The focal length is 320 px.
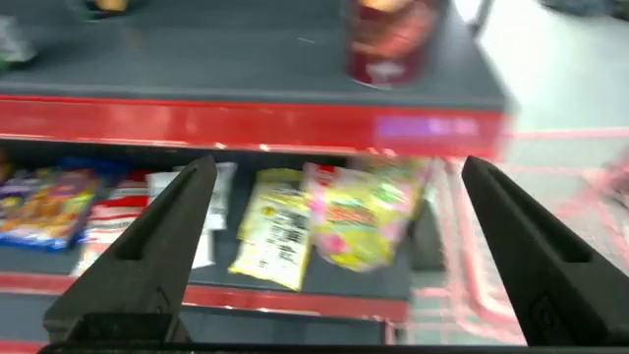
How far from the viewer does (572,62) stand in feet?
6.837

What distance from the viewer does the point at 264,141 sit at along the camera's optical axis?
278 millimetres

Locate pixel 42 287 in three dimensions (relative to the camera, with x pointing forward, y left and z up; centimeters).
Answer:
(63.3, 52.7, -21.3)

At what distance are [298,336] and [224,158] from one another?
53.8cm

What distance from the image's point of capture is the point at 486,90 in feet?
0.850

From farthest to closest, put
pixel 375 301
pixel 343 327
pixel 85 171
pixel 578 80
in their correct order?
pixel 578 80
pixel 343 327
pixel 85 171
pixel 375 301

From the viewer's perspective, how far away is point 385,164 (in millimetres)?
594

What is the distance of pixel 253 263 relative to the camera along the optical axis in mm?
600

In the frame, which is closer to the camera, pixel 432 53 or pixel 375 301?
pixel 432 53

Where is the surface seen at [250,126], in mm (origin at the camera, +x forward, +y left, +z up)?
(274, 53, 44)

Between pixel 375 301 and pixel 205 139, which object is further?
pixel 375 301

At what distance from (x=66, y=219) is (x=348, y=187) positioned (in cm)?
59.5

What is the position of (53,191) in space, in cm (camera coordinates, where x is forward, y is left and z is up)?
(71.9, 57.7, -2.7)

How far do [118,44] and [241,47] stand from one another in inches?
5.38

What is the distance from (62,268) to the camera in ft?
2.055

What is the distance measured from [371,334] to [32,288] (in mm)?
788

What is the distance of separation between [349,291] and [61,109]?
1.621 ft

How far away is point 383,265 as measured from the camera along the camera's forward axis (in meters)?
0.617

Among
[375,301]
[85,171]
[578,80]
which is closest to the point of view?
[375,301]

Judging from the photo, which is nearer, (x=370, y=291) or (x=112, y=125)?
(x=112, y=125)

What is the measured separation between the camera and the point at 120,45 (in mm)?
343

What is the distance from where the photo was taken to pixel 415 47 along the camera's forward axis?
25.0 centimetres

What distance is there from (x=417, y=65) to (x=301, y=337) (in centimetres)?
84.0
